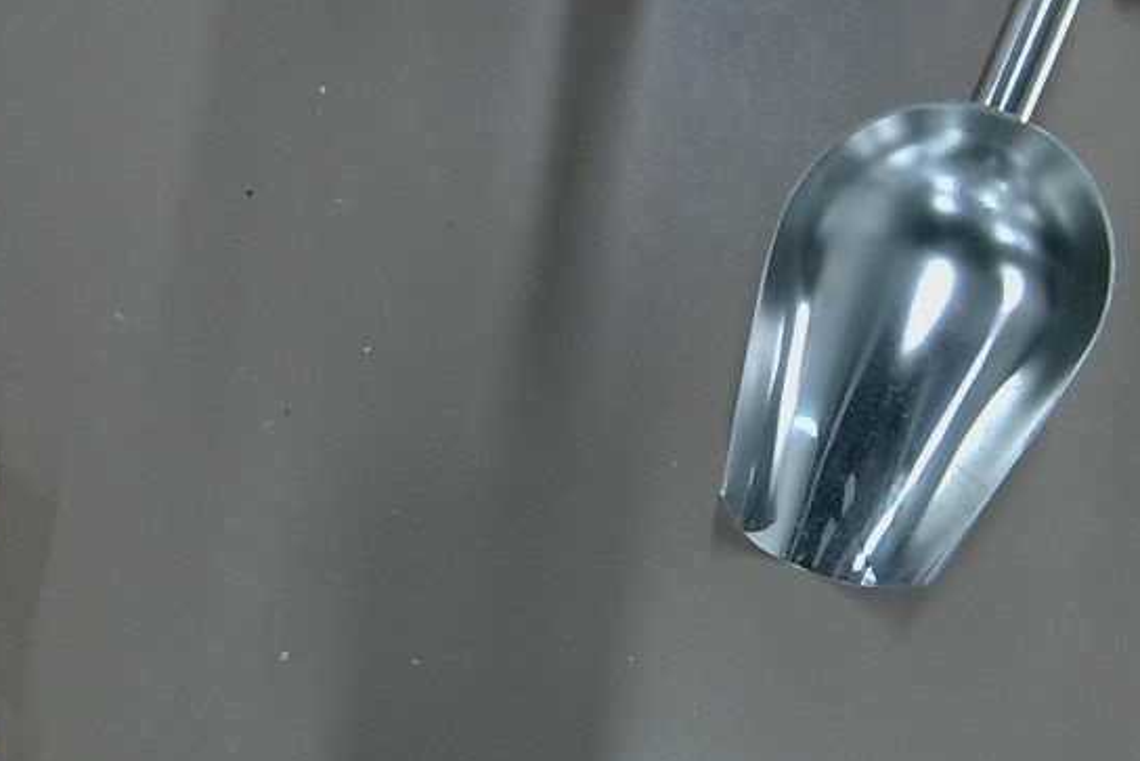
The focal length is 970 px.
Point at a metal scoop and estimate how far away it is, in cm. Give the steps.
Location: (927, 363)
Edges: (806, 172), (1114, 274)
Size in pixels = sqrt((1114 - 806)^2 + (274 - 172)^2) = 324 px
Physical size ≈ 9.3 cm
Distance from the camera = focal length * physical size / size in pixels = 970 * 9.3 / 324 = 27.8 cm
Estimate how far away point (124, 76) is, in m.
0.337
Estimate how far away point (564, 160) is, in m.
0.330
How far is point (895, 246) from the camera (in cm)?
29.1
